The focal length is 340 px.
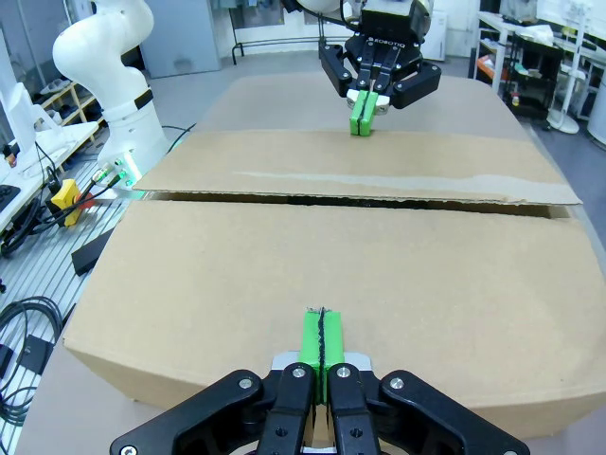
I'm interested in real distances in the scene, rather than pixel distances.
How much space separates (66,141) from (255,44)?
3371mm

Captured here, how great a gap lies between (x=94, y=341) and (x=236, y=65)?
12.879 feet

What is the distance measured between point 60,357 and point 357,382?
1.090 ft

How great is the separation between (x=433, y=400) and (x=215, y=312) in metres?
0.127

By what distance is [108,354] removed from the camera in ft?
0.538

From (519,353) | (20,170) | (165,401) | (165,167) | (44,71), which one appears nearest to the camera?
(519,353)

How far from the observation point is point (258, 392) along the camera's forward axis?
0.297 ft

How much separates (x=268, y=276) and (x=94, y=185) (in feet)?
2.145

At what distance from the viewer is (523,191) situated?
8.82 inches

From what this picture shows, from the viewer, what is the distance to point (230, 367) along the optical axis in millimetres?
157

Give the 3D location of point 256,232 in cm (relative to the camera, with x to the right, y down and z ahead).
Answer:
(-3.0, -0.3, 21.7)

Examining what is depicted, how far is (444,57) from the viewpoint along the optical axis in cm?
326.4

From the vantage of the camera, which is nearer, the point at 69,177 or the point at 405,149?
the point at 405,149

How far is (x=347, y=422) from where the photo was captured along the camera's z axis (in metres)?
0.077

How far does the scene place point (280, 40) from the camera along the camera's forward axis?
351.2 centimetres

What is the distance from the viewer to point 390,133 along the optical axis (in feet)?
0.999

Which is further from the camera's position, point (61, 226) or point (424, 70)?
point (61, 226)

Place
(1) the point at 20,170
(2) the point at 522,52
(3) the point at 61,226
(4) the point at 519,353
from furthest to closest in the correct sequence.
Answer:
(2) the point at 522,52 → (1) the point at 20,170 → (3) the point at 61,226 → (4) the point at 519,353

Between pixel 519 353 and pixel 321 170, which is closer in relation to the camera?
pixel 519 353

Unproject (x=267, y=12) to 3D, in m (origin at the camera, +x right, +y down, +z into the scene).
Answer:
(-0.407, -2.511, 3.280)

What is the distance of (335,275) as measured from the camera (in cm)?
18.8

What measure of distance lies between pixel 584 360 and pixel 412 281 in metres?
0.113

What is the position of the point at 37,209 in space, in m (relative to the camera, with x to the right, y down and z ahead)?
(-0.614, -0.062, 0.622)
